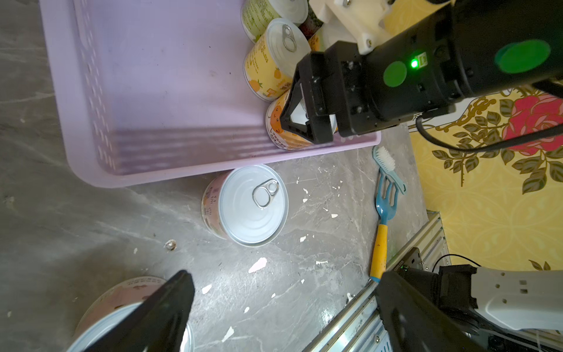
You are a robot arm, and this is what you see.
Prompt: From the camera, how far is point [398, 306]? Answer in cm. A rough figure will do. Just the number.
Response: 8

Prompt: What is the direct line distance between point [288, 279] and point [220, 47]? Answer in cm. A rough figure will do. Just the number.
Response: 31

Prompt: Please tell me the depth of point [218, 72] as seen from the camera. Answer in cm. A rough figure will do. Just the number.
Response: 25

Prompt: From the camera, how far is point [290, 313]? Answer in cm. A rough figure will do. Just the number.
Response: 26

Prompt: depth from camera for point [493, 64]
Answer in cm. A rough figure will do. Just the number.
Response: 10

